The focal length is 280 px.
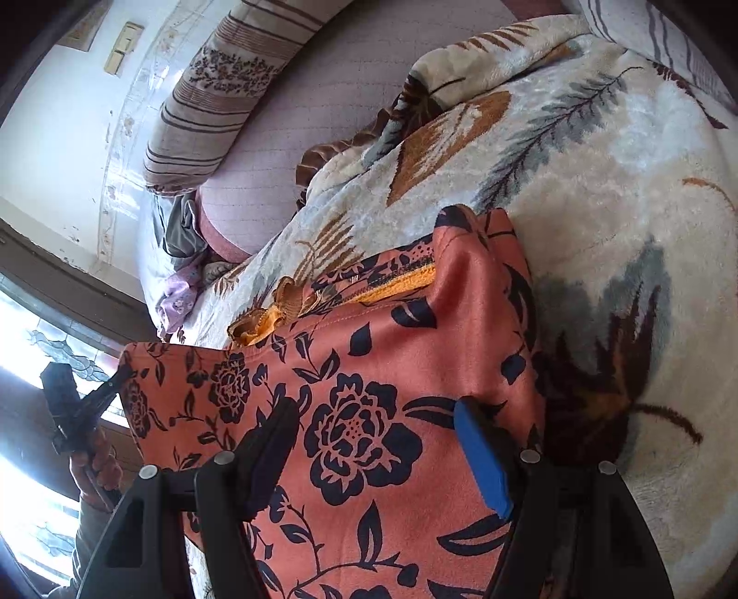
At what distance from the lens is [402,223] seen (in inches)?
8.39

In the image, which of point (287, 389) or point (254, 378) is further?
point (254, 378)

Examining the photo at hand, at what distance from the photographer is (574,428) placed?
85mm

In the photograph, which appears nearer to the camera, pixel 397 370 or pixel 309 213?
pixel 397 370

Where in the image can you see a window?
(28, 332)

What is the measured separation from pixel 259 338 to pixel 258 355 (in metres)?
0.069

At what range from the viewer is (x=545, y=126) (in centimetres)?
14.1

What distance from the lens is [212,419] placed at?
237mm

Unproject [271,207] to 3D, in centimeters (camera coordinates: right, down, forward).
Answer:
(-17.1, -19.5, 42.6)

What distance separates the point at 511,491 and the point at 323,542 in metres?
0.108

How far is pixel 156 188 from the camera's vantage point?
32.5 centimetres

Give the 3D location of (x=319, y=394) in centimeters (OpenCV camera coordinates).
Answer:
(-3.2, 4.3, 16.5)

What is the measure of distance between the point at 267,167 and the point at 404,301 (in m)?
0.376

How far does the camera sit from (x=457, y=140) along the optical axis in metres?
0.207

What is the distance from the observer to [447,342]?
0.385 ft

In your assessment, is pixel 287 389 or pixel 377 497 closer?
pixel 377 497

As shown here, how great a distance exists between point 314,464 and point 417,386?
0.256 feet

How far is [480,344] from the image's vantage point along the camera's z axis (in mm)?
105
